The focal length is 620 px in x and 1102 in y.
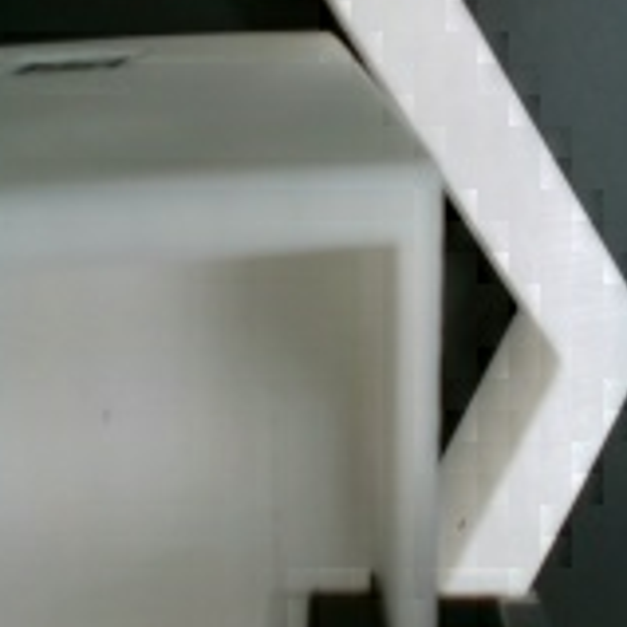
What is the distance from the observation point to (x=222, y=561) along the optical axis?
5.59 inches

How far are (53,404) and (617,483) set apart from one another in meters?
0.176

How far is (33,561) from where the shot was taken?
0.141 meters

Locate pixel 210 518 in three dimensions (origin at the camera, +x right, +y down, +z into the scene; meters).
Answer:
(-0.023, 0.026, 0.141)

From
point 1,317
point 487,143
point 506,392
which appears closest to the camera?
point 1,317

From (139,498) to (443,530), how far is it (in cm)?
9.0

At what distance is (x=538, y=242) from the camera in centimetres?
16.4

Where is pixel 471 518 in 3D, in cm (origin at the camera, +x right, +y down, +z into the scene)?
(4.6, 3.3, 17.8)

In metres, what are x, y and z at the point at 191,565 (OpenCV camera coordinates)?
(-0.027, 0.032, 0.142)

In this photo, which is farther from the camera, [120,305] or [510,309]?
[510,309]

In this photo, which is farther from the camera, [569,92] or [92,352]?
[569,92]

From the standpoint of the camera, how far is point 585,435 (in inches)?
6.84

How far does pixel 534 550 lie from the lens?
0.177m

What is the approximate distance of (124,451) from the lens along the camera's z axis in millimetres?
139

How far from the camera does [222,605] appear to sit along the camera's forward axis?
143 mm

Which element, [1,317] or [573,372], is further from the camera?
[573,372]

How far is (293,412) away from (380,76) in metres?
0.053

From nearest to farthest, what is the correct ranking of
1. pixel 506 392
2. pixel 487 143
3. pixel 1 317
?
1. pixel 1 317
2. pixel 487 143
3. pixel 506 392

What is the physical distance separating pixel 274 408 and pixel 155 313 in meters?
0.028

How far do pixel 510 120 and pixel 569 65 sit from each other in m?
0.041

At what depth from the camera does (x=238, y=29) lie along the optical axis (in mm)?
176

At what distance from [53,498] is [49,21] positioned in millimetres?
75

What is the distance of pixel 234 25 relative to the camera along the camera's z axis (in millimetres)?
176
